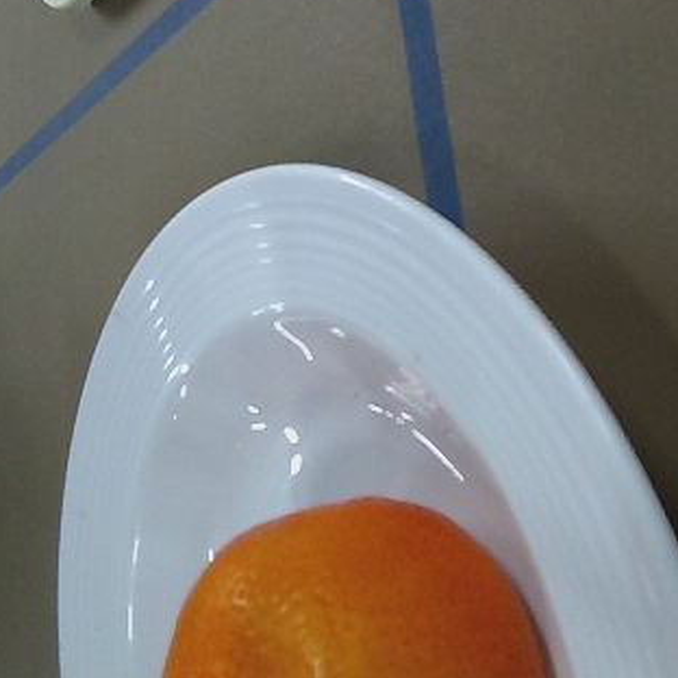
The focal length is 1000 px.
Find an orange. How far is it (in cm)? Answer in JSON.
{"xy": [355, 635], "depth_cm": 16.1}
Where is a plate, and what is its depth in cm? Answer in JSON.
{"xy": [311, 344], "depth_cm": 21.9}
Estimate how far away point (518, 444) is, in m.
0.155
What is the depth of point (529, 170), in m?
0.201
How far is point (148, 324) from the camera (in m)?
0.257
